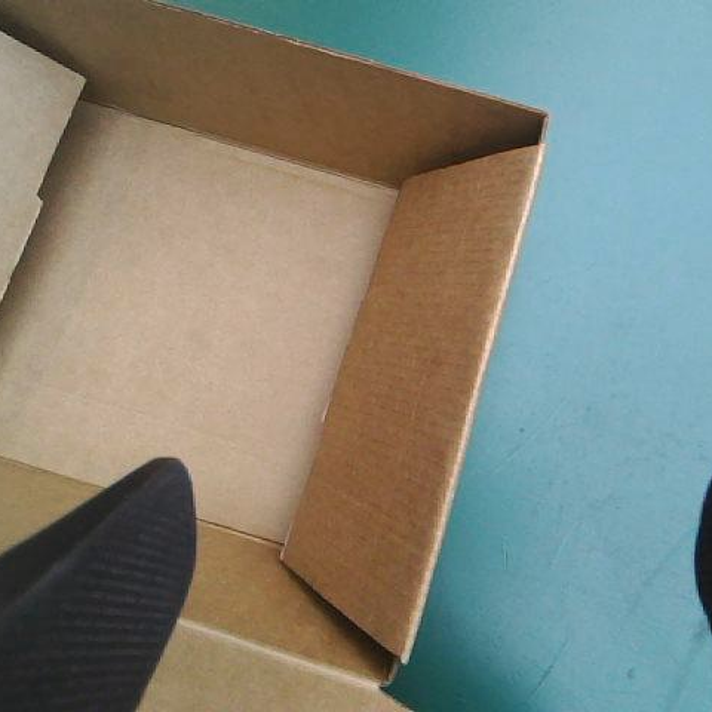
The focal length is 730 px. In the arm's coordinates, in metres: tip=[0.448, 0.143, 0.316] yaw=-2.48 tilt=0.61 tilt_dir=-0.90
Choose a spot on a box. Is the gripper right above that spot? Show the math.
Box: at (272, 226)
Going straight down, the gripper lands at: (442, 509)
Error right in the picture ~ -0.088 m
Error up in the picture ~ 0.136 m
Picture right, in the arm's axes = (cos(yaw), sin(yaw)) = (cos(-2.48), sin(-2.48)) = (-0.789, -0.614)
Picture up, in the arm's axes = (-sin(yaw), cos(yaw)) = (0.614, -0.789)
Move = error right * picture right + error up * picture up = -0.088 * (-0.789, -0.614) + 0.136 * (0.614, -0.789) = (0.153, -0.053) m
Goal = tip + move = (0.448, 0.143) + (0.153, -0.053) = (0.601, 0.090) m
Distance to move = sqrt(0.153**2 + (-0.053)**2) = 0.162 m
Lined up (within 0.02 m)? 0.162 >= 0.02, so no
